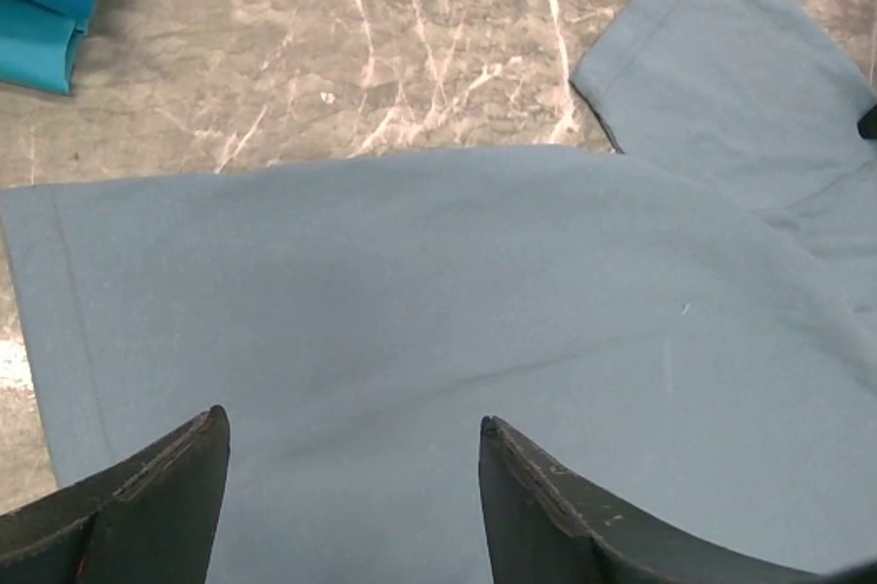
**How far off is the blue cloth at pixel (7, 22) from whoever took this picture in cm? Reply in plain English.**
About 27.9 centimetres from the camera.

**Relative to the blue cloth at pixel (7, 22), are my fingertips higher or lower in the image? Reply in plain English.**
In the image, the fingertips appear lower than the blue cloth at pixel (7, 22).

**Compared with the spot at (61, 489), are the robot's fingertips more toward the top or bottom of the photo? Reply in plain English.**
The robot's fingertips are nearer the top of the photo than the spot at (61, 489).

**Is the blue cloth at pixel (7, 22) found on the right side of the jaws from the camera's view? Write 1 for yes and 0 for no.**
0

